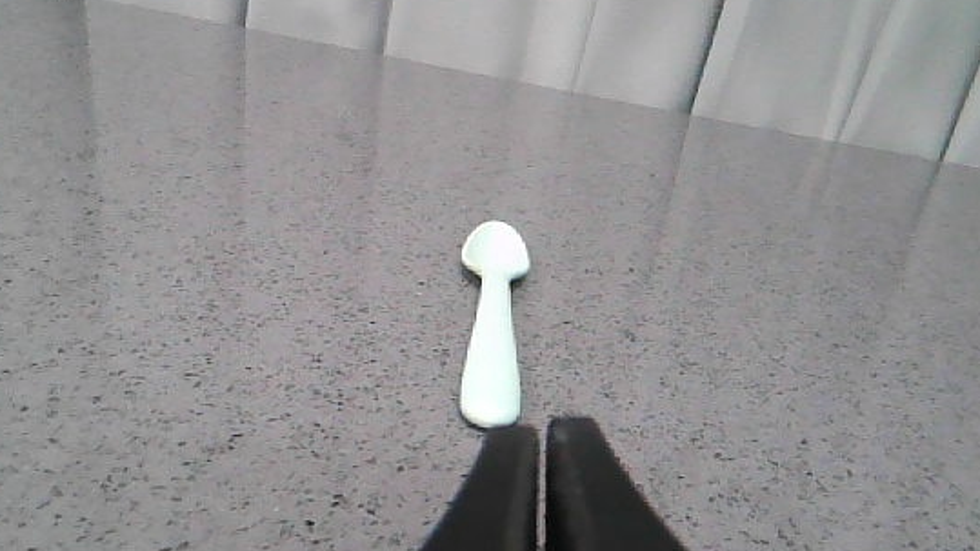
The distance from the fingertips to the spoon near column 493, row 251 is 0.304m.
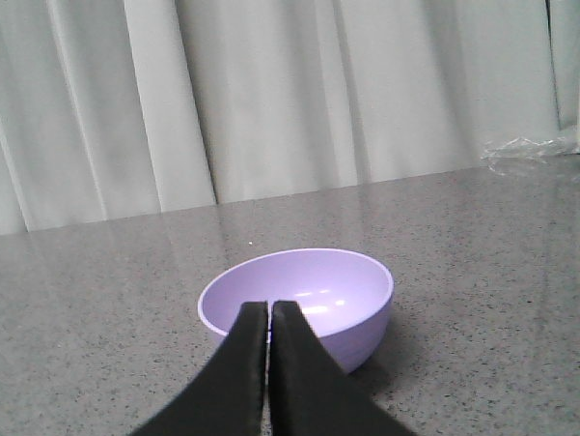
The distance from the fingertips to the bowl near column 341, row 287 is 0.259m.
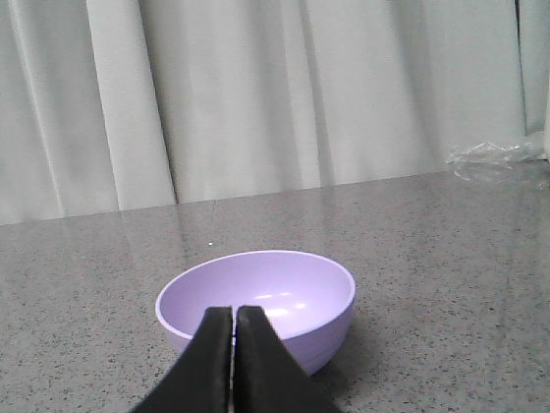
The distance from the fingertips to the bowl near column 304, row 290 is 0.255m.
